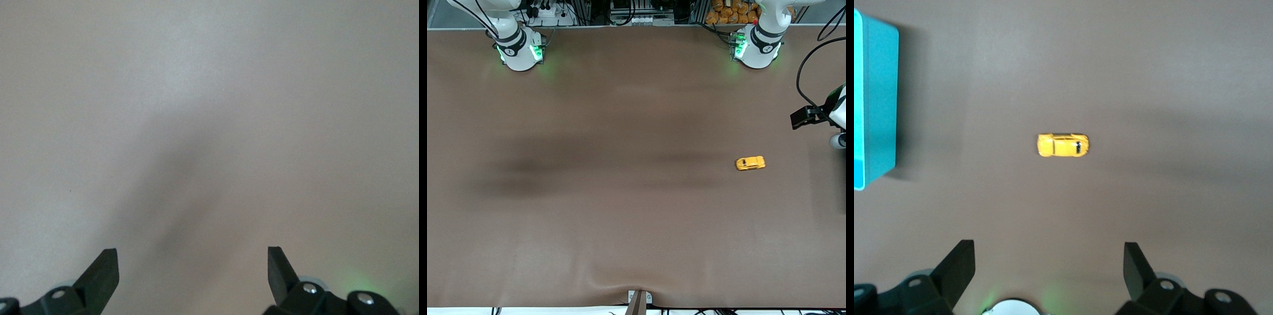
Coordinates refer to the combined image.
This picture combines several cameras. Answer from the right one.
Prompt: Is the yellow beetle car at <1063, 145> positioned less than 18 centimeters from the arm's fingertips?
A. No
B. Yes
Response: A

